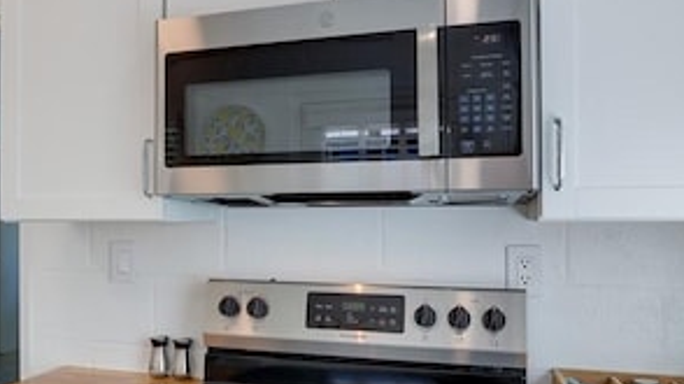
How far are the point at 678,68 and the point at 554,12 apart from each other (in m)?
0.24

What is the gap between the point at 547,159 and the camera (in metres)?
1.43

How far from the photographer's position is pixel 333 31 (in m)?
1.44

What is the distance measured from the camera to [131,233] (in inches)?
77.0

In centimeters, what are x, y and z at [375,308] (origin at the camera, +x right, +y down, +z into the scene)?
(7, 29, 172)

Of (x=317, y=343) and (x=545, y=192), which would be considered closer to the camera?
(x=545, y=192)

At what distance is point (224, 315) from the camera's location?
69.7 inches

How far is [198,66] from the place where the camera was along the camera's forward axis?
150 centimetres

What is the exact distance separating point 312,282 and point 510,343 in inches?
18.9

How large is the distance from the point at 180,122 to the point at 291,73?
28 cm

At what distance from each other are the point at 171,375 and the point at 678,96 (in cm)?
137

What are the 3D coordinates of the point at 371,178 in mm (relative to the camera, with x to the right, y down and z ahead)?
(48, -28, 1421)

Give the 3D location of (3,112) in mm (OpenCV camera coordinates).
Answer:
(-890, -211, 1651)

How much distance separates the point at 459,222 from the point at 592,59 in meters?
0.52

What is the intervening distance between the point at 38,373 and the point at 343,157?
1.25 meters

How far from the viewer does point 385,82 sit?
1.42m

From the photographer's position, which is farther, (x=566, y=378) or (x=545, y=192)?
(x=566, y=378)

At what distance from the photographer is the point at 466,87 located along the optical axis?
1.40 meters

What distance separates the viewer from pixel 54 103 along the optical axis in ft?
5.33

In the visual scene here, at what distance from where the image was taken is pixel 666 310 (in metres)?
1.73

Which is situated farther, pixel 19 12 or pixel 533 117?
pixel 19 12
